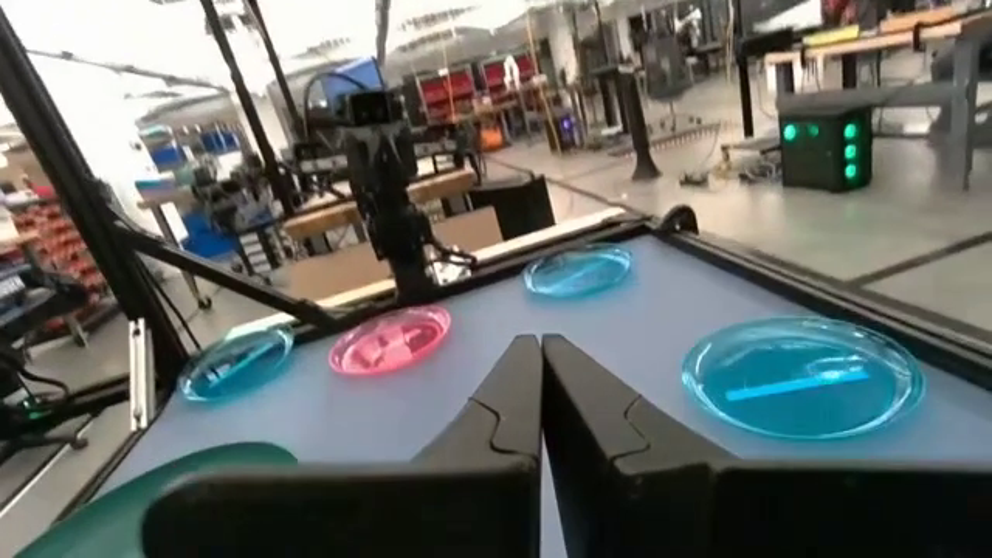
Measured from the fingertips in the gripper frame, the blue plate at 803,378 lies 222mm right, 148mm down and 236mm forward.
